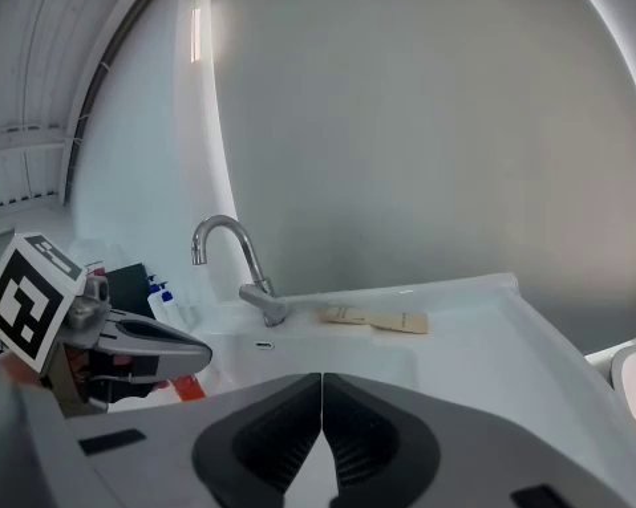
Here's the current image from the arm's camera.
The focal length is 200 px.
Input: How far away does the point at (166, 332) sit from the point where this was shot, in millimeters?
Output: I'd estimate 168 mm.
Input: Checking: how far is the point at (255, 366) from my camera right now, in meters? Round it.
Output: Close to 0.41 m.
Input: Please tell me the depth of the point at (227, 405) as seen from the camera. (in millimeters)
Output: Roughly 59 mm from the viewpoint.
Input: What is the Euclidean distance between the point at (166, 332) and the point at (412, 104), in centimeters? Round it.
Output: Best guess: 65 cm.
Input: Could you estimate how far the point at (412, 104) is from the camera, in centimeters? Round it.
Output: The depth is 42 cm.
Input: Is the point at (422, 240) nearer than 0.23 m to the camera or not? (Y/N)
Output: N.
